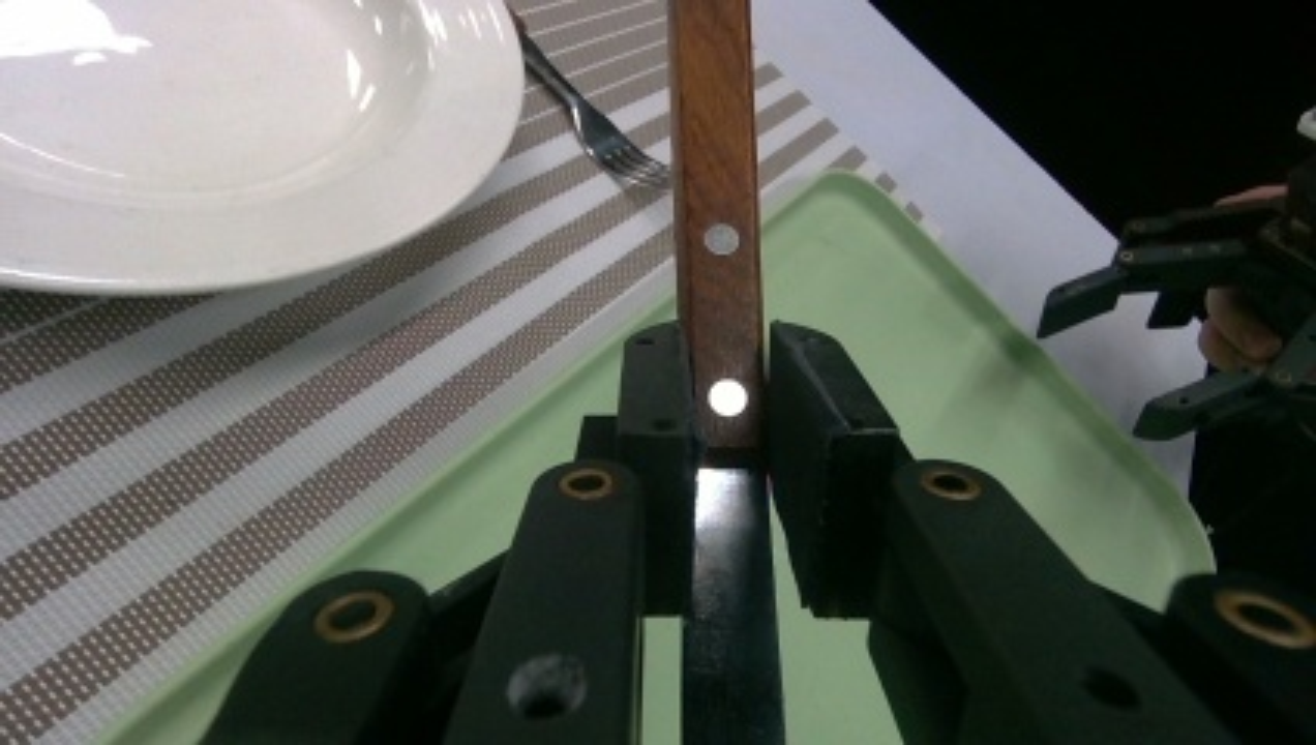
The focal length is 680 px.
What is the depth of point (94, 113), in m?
0.185
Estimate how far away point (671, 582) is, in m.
0.080
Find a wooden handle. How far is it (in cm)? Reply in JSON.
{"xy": [715, 147], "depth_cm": 10.1}
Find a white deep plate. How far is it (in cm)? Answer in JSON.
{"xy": [243, 138], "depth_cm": 20.2}
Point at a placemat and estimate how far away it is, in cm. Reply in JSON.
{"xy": [225, 423], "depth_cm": 17.1}
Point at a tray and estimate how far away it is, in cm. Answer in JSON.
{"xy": [864, 284], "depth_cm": 31.8}
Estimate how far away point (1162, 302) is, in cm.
32.9
